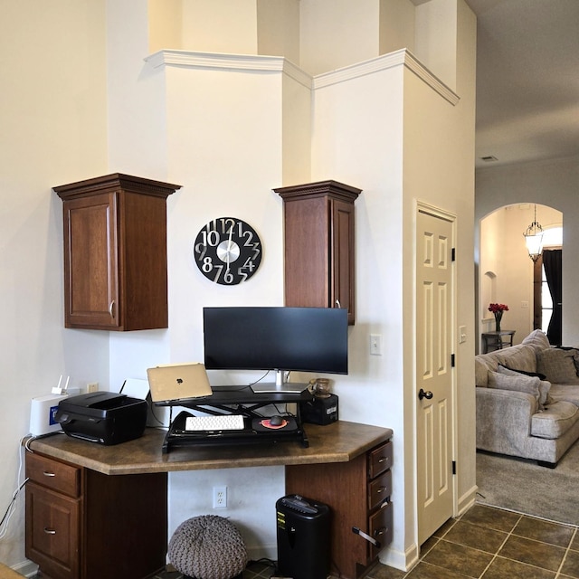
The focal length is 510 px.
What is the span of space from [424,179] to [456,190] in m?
0.55

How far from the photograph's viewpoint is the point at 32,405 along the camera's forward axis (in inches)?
105

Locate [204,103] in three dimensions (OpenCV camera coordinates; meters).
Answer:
(-0.48, -1.04, 2.86)

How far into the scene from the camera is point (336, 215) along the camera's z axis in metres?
2.80

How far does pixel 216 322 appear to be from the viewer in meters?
2.76

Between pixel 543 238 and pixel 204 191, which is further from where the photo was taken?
pixel 543 238

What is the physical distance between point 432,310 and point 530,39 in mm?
2442

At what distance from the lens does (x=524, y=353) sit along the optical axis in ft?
18.9

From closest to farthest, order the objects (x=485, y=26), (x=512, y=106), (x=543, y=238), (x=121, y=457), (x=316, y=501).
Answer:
(x=121, y=457)
(x=316, y=501)
(x=485, y=26)
(x=512, y=106)
(x=543, y=238)

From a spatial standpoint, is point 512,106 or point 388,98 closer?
point 388,98

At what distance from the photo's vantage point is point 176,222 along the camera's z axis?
112 inches

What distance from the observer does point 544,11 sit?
3604mm

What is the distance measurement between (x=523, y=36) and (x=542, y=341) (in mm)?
3782

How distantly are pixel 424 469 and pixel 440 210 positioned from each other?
1.58 m

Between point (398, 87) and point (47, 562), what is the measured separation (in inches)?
121

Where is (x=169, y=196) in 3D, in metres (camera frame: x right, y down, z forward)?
(-0.67, -0.52, 2.84)

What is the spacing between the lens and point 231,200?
2.89m

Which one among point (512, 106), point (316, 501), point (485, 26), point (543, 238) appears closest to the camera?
point (316, 501)

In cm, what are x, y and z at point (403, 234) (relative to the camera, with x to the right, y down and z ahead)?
(63, -30, 282)

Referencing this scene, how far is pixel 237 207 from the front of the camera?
9.51ft

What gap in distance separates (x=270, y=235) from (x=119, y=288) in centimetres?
88

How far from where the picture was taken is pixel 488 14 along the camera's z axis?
3.67 meters

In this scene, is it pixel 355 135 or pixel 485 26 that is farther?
pixel 485 26
